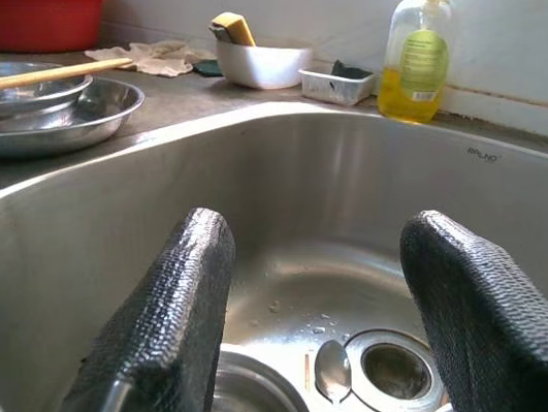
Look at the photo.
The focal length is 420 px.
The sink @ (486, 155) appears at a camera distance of 0.438 m.
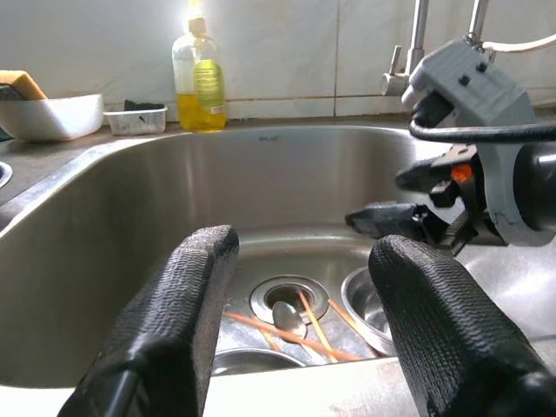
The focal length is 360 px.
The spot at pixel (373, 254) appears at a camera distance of 0.109 m.
